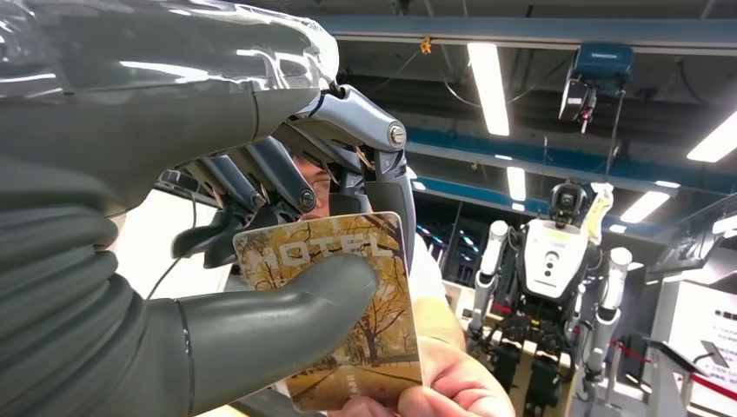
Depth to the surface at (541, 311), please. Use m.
1.79 meters
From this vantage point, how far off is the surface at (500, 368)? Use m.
1.89 meters
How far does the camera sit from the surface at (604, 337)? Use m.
1.65 meters
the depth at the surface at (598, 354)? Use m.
1.66 meters
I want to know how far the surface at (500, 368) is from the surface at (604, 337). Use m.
0.51 meters
